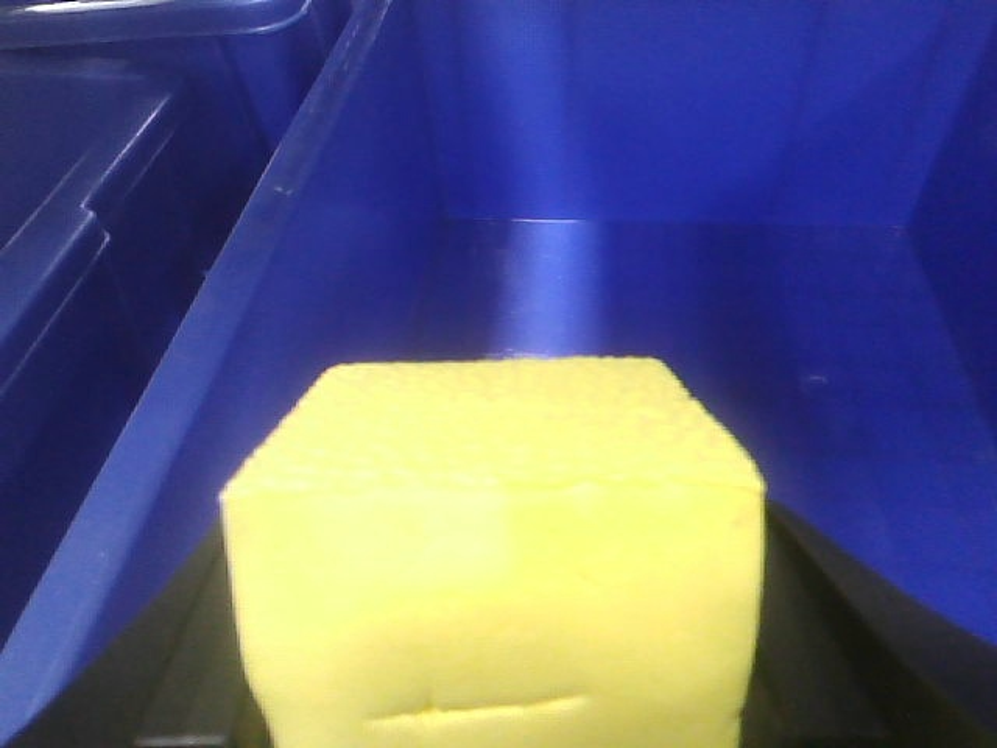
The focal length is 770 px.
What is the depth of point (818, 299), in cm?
47.3
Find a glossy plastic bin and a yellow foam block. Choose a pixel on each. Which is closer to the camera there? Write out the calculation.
Glossy plastic bin: at (739, 190), depth ~ 50.8 cm
Yellow foam block: at (489, 553), depth ~ 7.5 cm
Comparison: 7.5 < 50.8
Closer to the camera: yellow foam block
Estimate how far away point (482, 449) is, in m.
0.080
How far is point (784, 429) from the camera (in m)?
0.406
